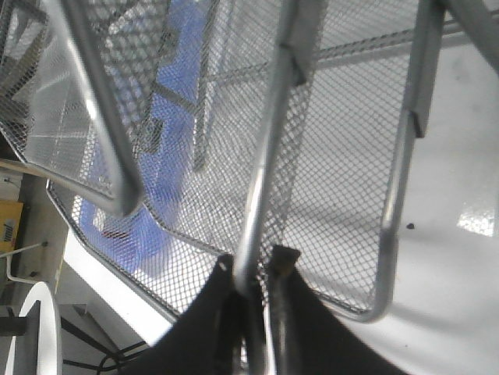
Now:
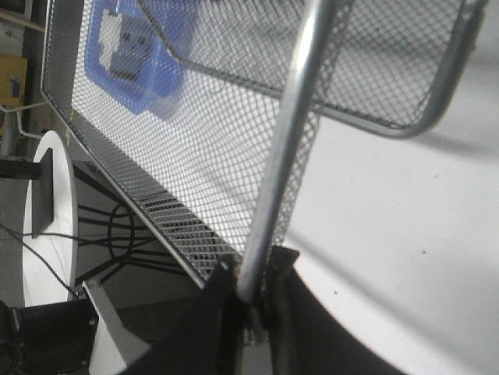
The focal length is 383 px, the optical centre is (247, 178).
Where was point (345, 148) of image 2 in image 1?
hidden
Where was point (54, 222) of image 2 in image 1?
out of view
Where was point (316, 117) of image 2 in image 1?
hidden
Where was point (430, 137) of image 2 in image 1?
[394, 306]
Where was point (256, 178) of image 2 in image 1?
hidden
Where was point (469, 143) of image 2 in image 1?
[428, 313]
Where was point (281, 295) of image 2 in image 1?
on the gripper
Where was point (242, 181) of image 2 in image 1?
hidden
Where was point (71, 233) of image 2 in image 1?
out of view
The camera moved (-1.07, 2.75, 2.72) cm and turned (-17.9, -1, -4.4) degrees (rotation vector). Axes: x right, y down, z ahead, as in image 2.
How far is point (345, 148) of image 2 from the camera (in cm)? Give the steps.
Same point in image 1: hidden, so can't triangulate
Estimated depth ≈ 22.7 cm
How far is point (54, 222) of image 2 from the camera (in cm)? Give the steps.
Same point in image 1: out of view, so can't triangulate
Estimated depth ≈ 96.3 cm
